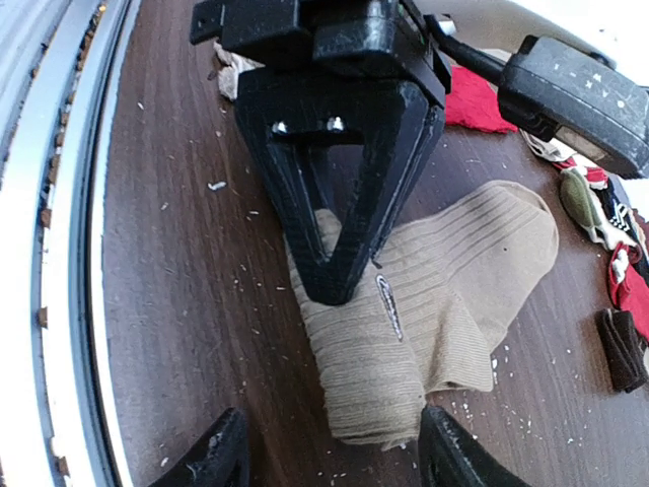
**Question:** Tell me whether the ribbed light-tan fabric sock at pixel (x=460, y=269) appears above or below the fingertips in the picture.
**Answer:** above

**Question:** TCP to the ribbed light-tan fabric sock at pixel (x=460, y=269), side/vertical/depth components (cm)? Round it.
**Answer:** right by 7, up by 0, forward by 10

